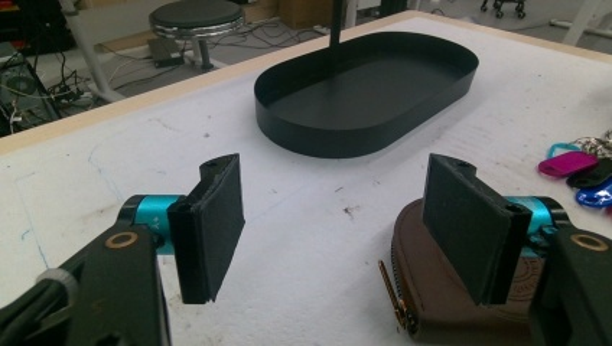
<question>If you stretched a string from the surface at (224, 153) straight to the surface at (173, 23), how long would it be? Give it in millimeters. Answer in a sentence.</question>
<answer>That's roughly 877 mm.</answer>
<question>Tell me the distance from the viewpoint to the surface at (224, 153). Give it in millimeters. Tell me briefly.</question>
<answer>Approximately 275 mm.</answer>
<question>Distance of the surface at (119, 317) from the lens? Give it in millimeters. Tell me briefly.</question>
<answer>About 47 mm.</answer>
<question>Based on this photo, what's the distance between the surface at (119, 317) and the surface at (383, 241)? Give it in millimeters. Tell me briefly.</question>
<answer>Roughly 179 mm in a straight line.</answer>
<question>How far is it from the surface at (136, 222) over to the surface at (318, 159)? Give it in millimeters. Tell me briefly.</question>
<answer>About 203 mm, straight-line.</answer>
